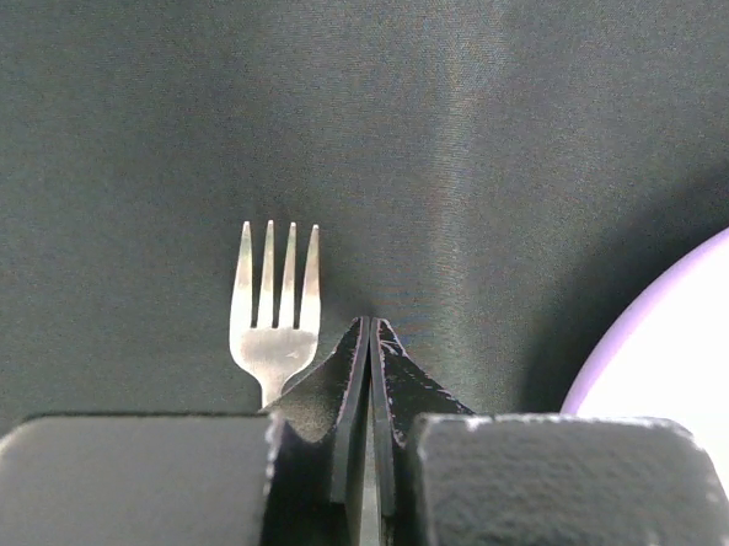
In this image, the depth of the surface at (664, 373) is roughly 179 mm.
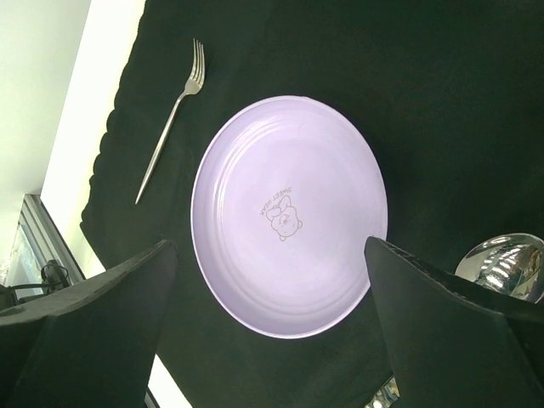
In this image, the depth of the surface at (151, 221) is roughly 424 mm.
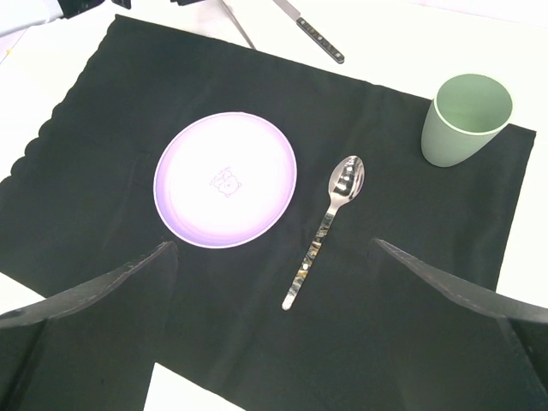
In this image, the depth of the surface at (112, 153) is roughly 520 mm.
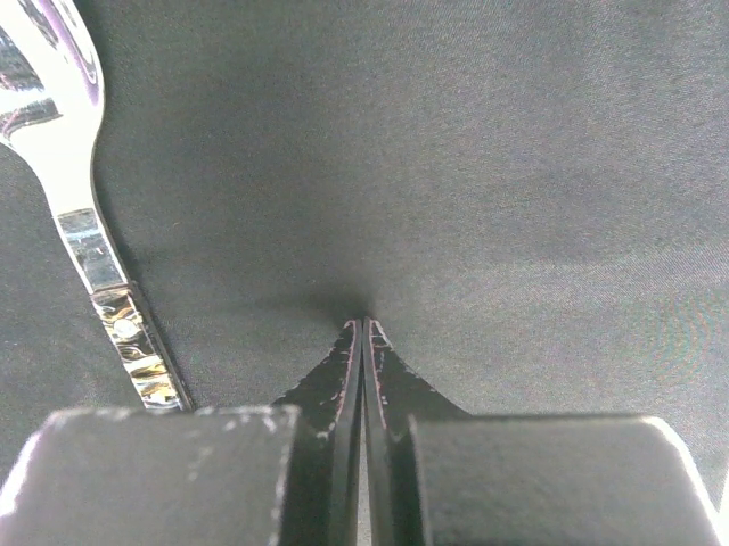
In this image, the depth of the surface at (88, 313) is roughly 134 mm.
